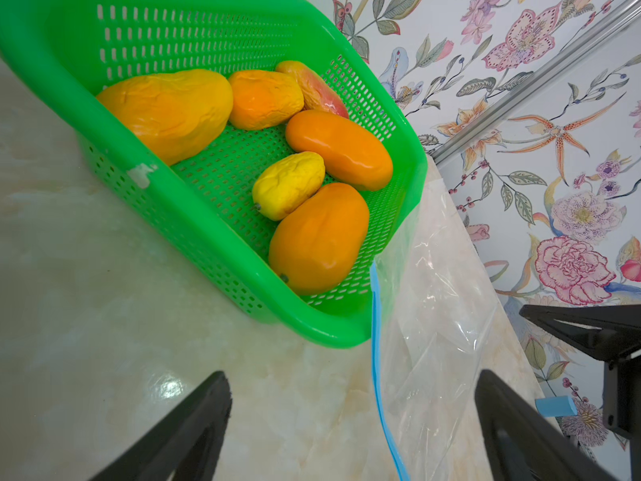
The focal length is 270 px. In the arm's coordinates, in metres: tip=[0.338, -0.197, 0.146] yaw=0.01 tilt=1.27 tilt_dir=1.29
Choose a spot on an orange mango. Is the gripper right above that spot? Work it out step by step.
Orange mango: at (316, 243)
Where the gripper would land: (212, 425)
Error right in the image ≈ 0.019 m
Error up in the image ≈ 0.107 m
Image right, in the arm's axes = (cos(yaw), sin(yaw)) = (cos(0.01), sin(0.01)) = (1.000, 0.010)
Image up, in the arm's axes = (-sin(yaw), cos(yaw)) = (-0.010, 1.000)
Move = error right × image right + error up × image up = 0.019 × (1.000, 0.010) + 0.107 × (-0.010, 1.000) = (0.018, 0.107) m
Goal = tip + move = (0.338, -0.197) + (0.018, 0.107) = (0.356, -0.090) m
Distance to move = √(0.018² + 0.107²) = 0.109 m
Lined up (within 0.02 m)? 0.109 ≥ 0.02, so no
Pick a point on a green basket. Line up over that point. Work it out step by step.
Green basket: at (73, 45)
Where the gripper would land: (212, 425)
Error right in the image ≈ -0.150 m
Error up in the image ≈ 0.148 m
Image right, in the arm's axes = (cos(yaw), sin(yaw)) = (cos(0.01), sin(0.01)) = (1.000, 0.010)
Image up, in the arm's axes = (-sin(yaw), cos(yaw)) = (-0.010, 1.000)
Move = error right × image right + error up × image up = -0.150 × (1.000, 0.010) + 0.148 × (-0.010, 1.000) = (-0.151, 0.146) m
Goal = tip + move = (0.338, -0.197) + (-0.151, 0.146) = (0.187, -0.051) m
Distance to move = √((-0.151)² + 0.146²) = 0.210 m
Lined up to begin with (within 0.02 m)? 0.210 ≥ 0.02, so no
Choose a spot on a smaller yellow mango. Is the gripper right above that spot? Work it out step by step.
Smaller yellow mango: at (287, 184)
Where the gripper would land: (212, 425)
Error right in the image ≈ -0.008 m, after correcting for the viewing angle (in raw pixels, the point is right of the landing spot)
Error up in the image ≈ 0.161 m
Image right, in the arm's axes = (cos(yaw), sin(yaw)) = (cos(0.01), sin(0.01)) = (1.000, 0.010)
Image up, in the arm's axes = (-sin(yaw), cos(yaw)) = (-0.010, 1.000)
Move = error right × image right + error up × image up = -0.008 × (1.000, 0.010) + 0.161 × (-0.010, 1.000) = (-0.010, 0.161) m
Goal = tip + move = (0.338, -0.197) + (-0.010, 0.161) = (0.328, -0.036) m
Distance to move = √((-0.010)² + 0.161²) = 0.161 m
Lined up (within 0.02 m)? 0.161 ≥ 0.02, so no
